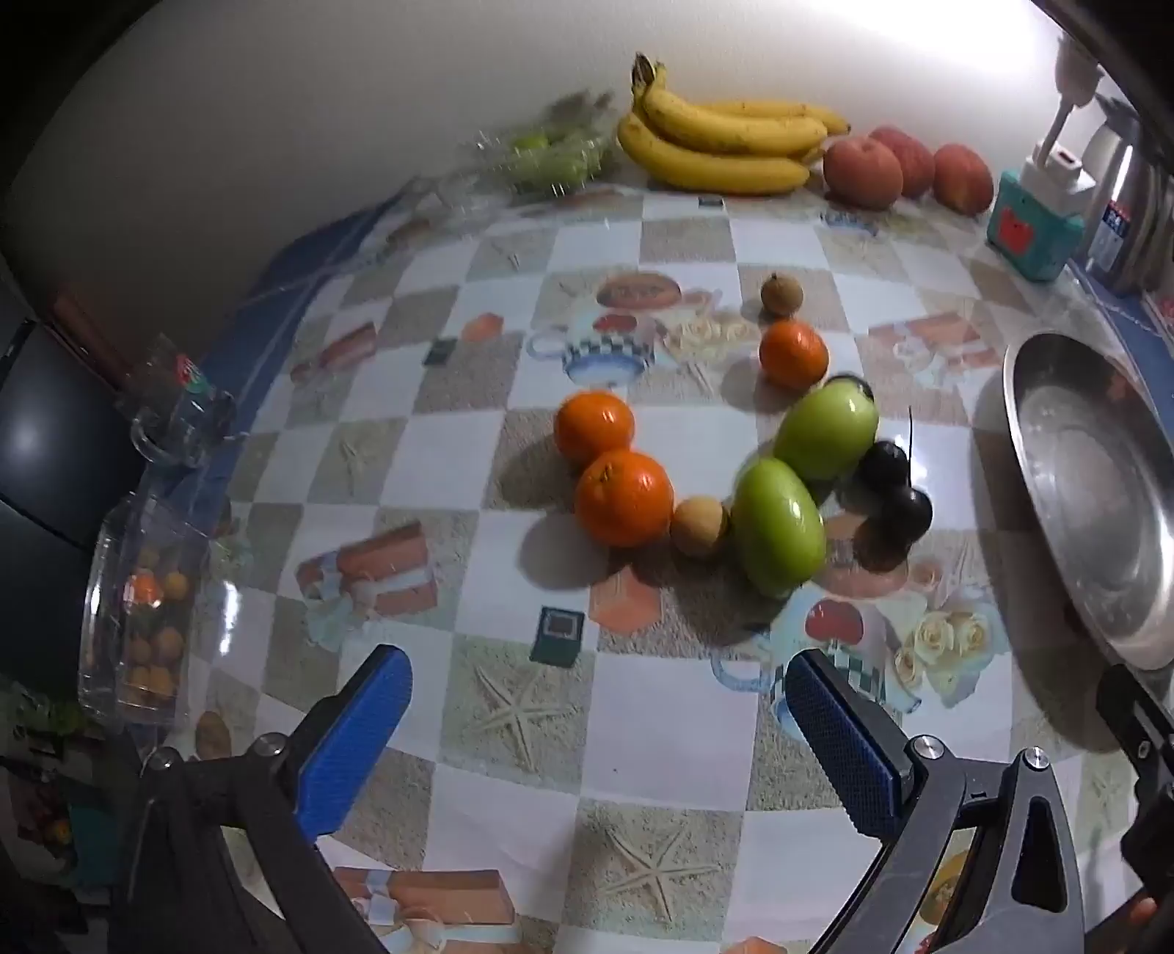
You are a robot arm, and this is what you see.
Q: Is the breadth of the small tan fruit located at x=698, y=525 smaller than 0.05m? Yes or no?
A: Yes
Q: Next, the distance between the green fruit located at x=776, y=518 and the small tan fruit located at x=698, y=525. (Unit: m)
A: 0.031m
